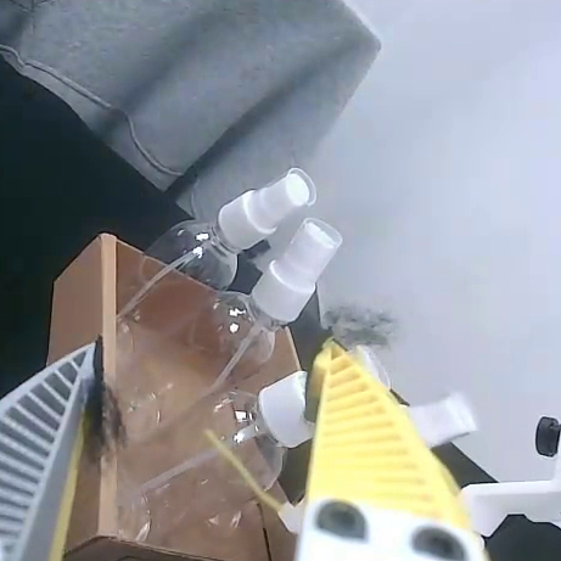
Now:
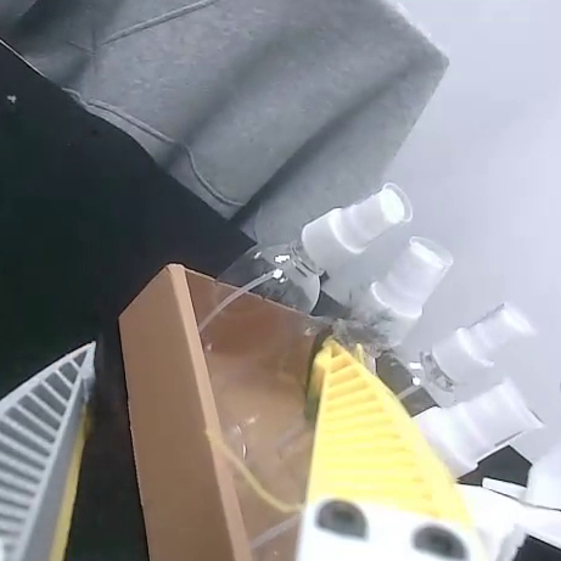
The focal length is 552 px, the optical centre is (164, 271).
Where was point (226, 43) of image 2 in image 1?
[168, 10]
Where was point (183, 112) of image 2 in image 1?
[122, 78]
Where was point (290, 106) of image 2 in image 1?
[229, 79]
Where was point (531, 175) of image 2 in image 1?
[454, 159]
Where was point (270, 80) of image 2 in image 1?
[210, 52]
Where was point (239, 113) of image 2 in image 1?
[178, 83]
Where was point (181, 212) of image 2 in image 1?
[113, 182]
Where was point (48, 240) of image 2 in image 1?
out of view
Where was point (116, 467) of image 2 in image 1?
hidden
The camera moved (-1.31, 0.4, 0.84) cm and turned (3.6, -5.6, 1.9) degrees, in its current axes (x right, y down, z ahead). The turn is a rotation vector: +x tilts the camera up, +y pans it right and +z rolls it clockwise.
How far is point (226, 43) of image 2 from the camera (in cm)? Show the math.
Match in image 1: (168, 10)
Lens distortion: small
With the camera's turn undone = (168, 10) rotated by (-3.6, 5.6, -1.9) degrees = (213, 49)
Parallax in x = 213 − 226 = -13 px
Pixels from centre = 213 − 164 = 49 px
Depth = (focal length × move right − pixels from centre × move ahead) / parallax = (552 × (-1.31) − 49 × 0.84) / (-13) = (-723.12 − 41.16) / (-13) = -764.28 / (-13) = 58.8 cm
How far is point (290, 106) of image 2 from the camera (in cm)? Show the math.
Match in image 1: (229, 79)
Lens distortion: small
With the camera's turn undone = (229, 79) rotated by (-3.6, 5.6, -1.9) degrees = (277, 112)
Parallax in x = 277 − 290 = -13 px
Pixels from centre = 277 − 164 = 113 px
Depth = (focal length × move right − pixels from centre × move ahead) / parallax = (552 × (-1.31) − 113 × 0.84) / (-13) = (-723.12 − 94.92) / (-13) = -818.04 / (-13) = 62.9 cm
